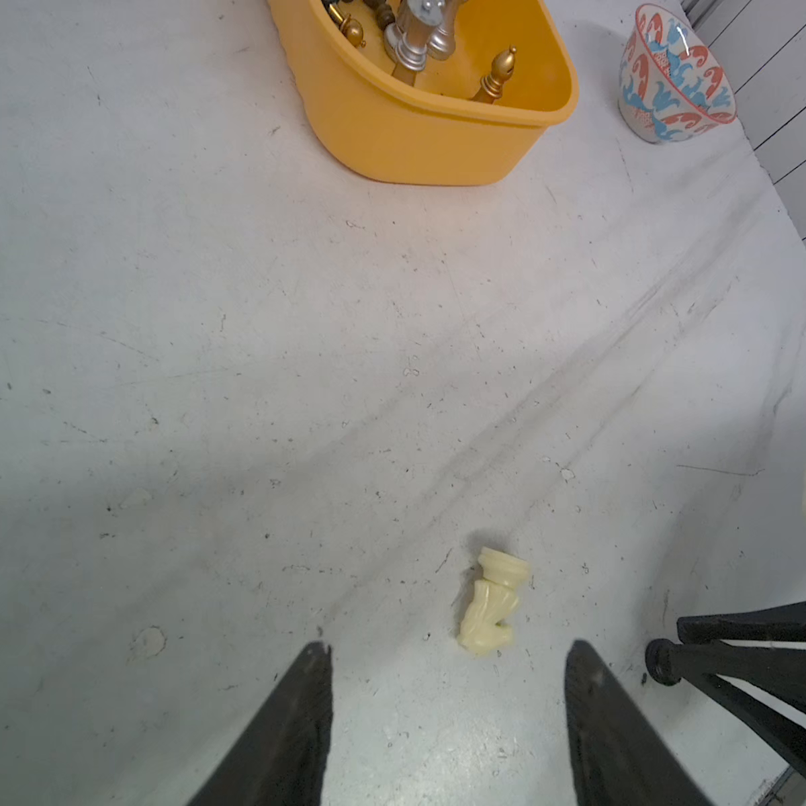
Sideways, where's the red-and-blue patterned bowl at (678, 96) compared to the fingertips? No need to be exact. 19 centimetres right.
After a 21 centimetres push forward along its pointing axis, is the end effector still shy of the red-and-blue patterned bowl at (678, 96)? Yes.
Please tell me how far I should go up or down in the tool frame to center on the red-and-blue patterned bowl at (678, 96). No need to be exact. 13 centimetres up.
